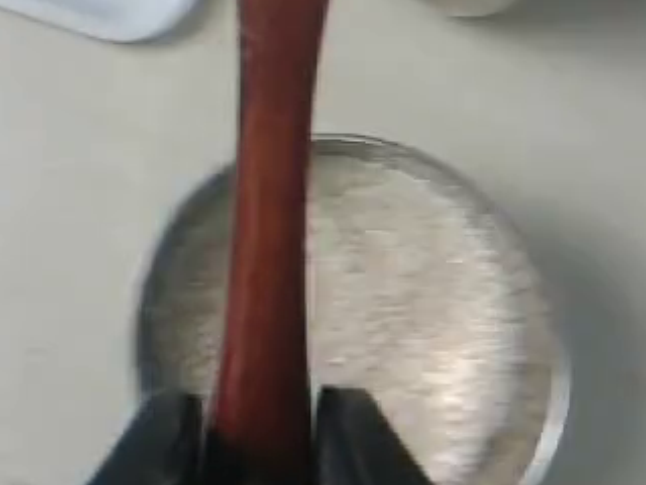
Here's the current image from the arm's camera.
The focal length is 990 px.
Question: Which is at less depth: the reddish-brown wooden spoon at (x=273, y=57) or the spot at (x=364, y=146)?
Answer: The closer one is the reddish-brown wooden spoon at (x=273, y=57).

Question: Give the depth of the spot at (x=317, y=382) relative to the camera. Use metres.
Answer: Around 0.343 m.

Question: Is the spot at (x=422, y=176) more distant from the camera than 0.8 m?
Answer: No.

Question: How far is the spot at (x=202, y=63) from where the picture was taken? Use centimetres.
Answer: The spot at (x=202, y=63) sits about 37.7 cm away.

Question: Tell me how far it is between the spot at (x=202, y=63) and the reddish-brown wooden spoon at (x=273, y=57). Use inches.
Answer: 11.3 in

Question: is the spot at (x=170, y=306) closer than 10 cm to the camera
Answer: No.

